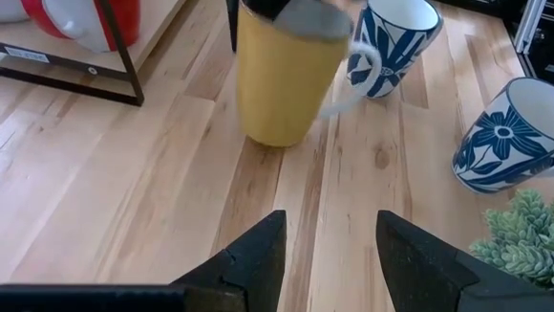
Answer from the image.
Which side should I shove the black frame rail at [128, 76] from, right or left, so it slides out of the frame across the more distant side edge?
left

If the gripper shifted slightly right, as seen from its camera, would its distance to the red mug at [67, 15] become larger or smaller?
larger

Project the centers of the yellow mug at [293, 48] and the red mug at [67, 15] onto the image's horizontal axis. Which end of the resulting interval, left or right, comes from the red mug at [67, 15]?
left

If a visual-servo error is the yellow mug at [293, 48]'s pixel position minus the black frame rail at [128, 76]'s, does the x part of that error point left or right?
right

